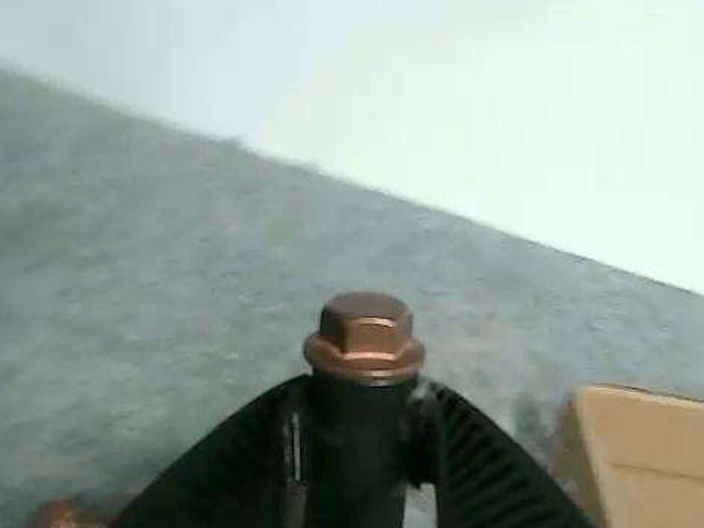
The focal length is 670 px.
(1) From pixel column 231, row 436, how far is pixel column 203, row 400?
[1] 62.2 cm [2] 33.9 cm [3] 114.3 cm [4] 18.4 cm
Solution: 4
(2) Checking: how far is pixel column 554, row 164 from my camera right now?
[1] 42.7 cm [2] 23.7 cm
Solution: 1
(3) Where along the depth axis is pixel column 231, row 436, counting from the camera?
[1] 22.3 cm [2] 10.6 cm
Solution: 2
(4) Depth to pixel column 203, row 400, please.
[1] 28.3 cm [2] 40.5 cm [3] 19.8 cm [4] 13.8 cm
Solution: 1
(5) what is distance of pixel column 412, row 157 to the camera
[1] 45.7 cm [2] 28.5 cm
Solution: 1
